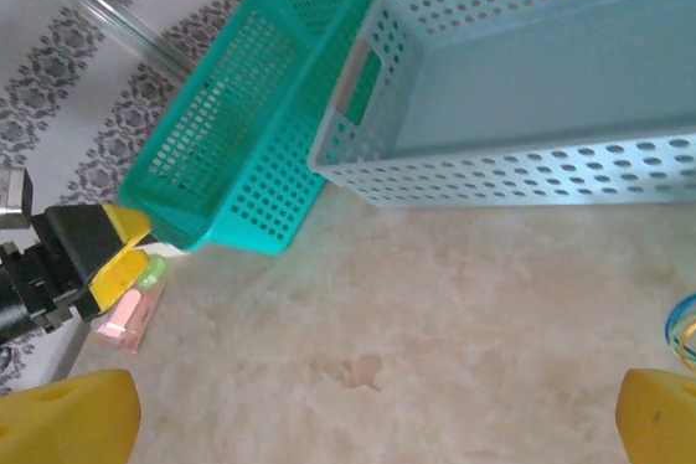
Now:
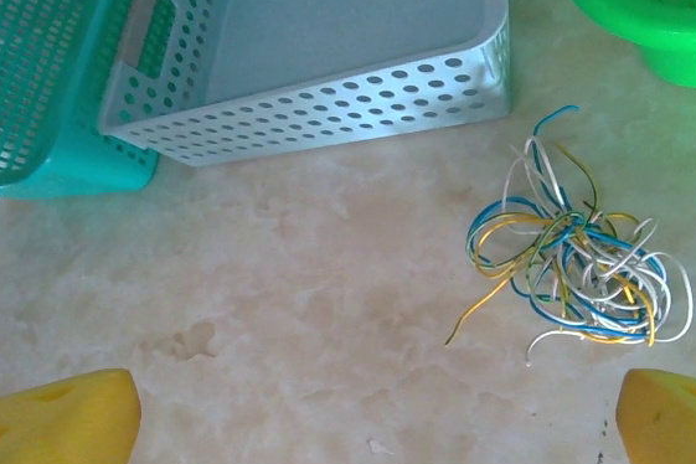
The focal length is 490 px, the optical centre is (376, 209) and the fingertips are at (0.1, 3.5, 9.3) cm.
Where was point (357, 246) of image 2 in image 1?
[538, 311]
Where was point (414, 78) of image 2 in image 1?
[630, 154]
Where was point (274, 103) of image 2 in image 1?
[477, 162]
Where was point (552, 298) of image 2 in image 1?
out of view
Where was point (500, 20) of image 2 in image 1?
out of view
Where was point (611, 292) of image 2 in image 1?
out of view
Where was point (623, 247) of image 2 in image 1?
out of view
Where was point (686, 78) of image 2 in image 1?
out of view
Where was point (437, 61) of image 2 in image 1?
[661, 140]
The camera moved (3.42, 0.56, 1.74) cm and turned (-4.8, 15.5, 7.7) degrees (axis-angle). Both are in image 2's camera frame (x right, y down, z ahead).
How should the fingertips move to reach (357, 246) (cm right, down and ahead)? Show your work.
Match in image 1: (538, 311)
Lens distortion: small
Corrected for the turn = (538, 311) rotated by (4.8, -15.5, -7.7) degrees = (408, 252)
Shift in x = 408 - 357 = 51 px
Pixels from centre = 408 - 376 = 32 px
Depth = (focal length × move right - pixels from centre × move ahead) / shift = (490 × 3.42 - 32 × 1.74) / 51 = (1675.8 - 55.68) / 51 = 1620.12 / 51 = 31.8 cm
Right of the camera = (x - centre x) × depth / focal length = (357 - 376) × 31.8 / 490 = -1.2 cm
Down from the camera = (y - centre y) × depth / focal length = (246 - 209) × 31.8 / 490 = 2.4 cm
Offset = (right, down, depth) - fingertips = (-1.2, 2.4, 31.8) - (0.1, 3.5, 9.3) = (-1.3, -1.1, 22.5) cm
Would closing now pinch that exact spot? no
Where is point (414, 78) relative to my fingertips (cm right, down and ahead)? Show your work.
Match in image 1: (630, 154)
Lens distortion: small
Corrected for the turn = (630, 154) rotated by (4.8, -15.5, -7.7) degrees = (471, 96)
Shift in x = 471 - 414 = 57 px
Pixels from centre = 471 - 376 = 95 px
Depth = (focal length × move right - pixels from centre × move ahead) / shift = (490 × 3.42 - 95 × 1.74) / 57 = (1675.8 - 165.3) / 57 = 1510.5 / 57 = 26.5 cm
Right of the camera = (x - centre x) × depth / focal length = (414 - 376) × 26.5 / 490 = 2.1 cm
Down from the camera = (y - centre y) × depth / focal length = (78 - 209) × 26.5 / 490 = -7.1 cm
Offset = (right, down, depth) - fingertips = (2.1, -7.1, 26.5) - (0.1, 3.5, 9.3) = (2.0, -10.6, 17.2) cm
Would closing now pinch that exact spot? no
